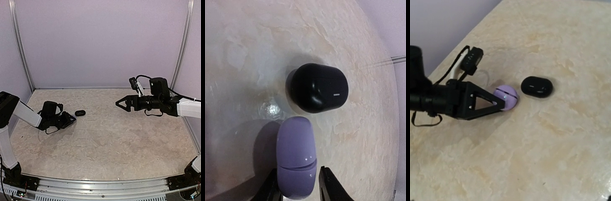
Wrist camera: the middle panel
I'd like to know the width of the black oval plastic case near [318, 88]. Roughly is fine.
0.04 m
Tell me the distance from the viewpoint to the black oval plastic case near [318, 88]. Roughly is fine.
0.10 m
For this image, determine the depth of the lavender oval plastic charging case near [295, 161]. Roughly is fine.
0.07 m
